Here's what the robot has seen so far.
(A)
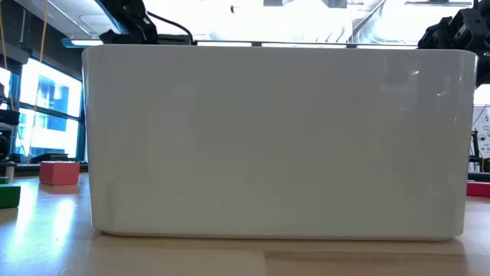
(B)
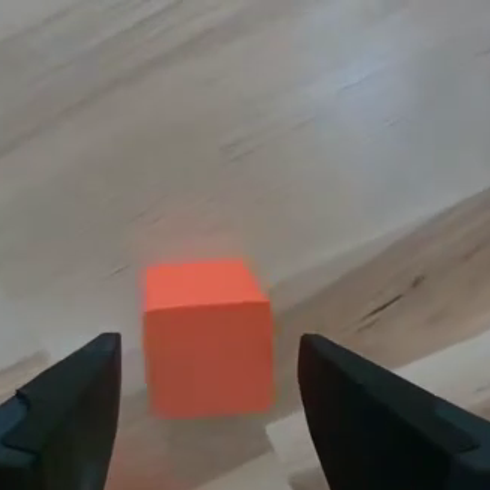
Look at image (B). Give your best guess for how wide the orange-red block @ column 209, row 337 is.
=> ~0.029 meters.
